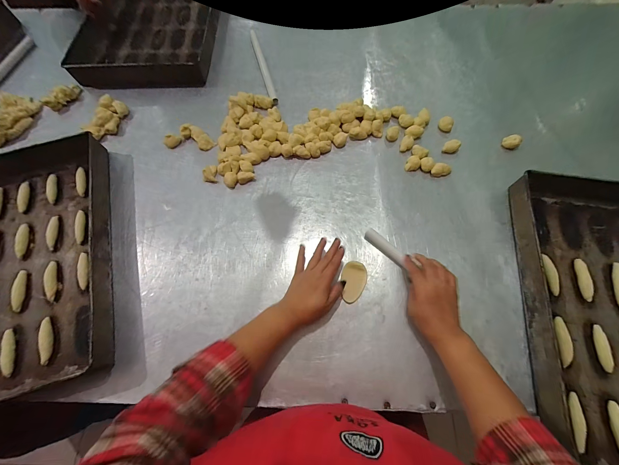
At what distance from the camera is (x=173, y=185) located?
59.4 centimetres

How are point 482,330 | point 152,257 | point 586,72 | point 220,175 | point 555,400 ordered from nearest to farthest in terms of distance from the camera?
point 555,400 → point 482,330 → point 152,257 → point 220,175 → point 586,72

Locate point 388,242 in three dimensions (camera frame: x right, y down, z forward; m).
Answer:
(0.155, 0.019, 0.511)

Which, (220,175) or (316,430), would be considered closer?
(316,430)

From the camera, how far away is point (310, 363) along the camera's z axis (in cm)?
44.7

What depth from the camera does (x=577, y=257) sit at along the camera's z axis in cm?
50.4

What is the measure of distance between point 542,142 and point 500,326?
0.449 metres

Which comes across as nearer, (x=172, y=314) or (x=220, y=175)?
(x=172, y=314)

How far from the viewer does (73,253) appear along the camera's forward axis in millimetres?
544

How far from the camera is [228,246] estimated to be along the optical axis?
1.752 feet

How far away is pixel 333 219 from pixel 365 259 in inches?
4.26

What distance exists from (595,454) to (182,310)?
707 millimetres

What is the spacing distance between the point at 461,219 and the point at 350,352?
355mm

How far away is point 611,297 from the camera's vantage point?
47.6cm

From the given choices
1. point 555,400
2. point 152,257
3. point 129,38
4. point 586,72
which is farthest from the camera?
point 129,38

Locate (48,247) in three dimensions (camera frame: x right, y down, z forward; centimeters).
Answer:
(-54.8, 3.1, 54.5)

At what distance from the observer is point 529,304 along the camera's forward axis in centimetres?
45.5

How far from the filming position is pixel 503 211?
1.818ft

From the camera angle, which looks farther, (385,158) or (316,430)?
(385,158)

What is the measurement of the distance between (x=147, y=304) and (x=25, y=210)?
394mm

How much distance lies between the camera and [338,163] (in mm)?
614

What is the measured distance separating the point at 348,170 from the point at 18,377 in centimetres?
73.4

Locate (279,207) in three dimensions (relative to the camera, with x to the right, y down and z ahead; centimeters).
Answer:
(-6.6, -5.5, 57.0)
